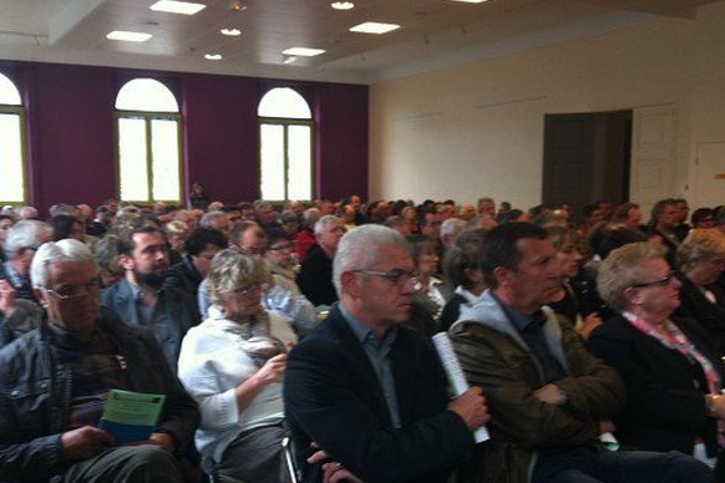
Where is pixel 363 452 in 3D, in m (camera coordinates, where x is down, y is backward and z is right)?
(0.57, -1.79, 0.00)

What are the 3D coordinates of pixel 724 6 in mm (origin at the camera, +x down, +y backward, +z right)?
(-3337, -9447, 5142)

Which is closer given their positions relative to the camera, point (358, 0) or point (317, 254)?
point (317, 254)

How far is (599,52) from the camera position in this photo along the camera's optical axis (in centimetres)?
1166

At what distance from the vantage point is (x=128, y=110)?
1509 cm

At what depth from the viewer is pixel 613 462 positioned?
7.80ft

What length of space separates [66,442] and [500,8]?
29.5 ft

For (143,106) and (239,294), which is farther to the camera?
(143,106)

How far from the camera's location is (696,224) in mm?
7327

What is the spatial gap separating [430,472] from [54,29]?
41.1ft

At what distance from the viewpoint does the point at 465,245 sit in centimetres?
359

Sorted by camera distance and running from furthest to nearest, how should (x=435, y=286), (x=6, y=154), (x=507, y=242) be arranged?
(x=6, y=154) > (x=435, y=286) > (x=507, y=242)

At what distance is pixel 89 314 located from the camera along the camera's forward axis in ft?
7.71

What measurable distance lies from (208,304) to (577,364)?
1876 mm

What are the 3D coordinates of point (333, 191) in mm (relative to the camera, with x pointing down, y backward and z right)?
(-1328, -17483, -770)

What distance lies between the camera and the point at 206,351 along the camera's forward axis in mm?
2790

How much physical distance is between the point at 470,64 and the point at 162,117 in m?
7.10

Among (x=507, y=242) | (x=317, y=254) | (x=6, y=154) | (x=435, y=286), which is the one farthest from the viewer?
(x=6, y=154)

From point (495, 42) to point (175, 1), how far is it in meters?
7.08

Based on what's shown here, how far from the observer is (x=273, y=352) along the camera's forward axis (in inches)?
111

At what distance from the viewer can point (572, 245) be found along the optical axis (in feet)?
13.2

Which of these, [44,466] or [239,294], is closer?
[44,466]

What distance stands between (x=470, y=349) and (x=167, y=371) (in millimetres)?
1141
